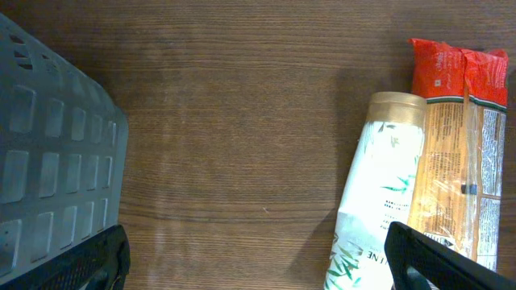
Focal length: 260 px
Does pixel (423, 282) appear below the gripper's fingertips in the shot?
Yep
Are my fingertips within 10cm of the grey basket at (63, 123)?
Nope
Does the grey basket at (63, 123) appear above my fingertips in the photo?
Yep
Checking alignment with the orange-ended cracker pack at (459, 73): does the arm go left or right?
Right
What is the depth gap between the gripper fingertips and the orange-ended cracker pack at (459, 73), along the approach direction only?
Approximately 16.6cm
